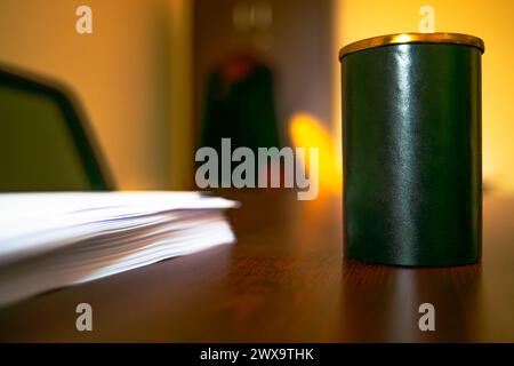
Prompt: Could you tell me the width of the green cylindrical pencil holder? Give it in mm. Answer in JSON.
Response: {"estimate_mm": 63}

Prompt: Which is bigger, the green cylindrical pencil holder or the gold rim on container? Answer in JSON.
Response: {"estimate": "green cylindrical pencil holder"}

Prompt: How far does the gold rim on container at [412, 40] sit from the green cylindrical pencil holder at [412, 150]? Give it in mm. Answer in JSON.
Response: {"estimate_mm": 50}

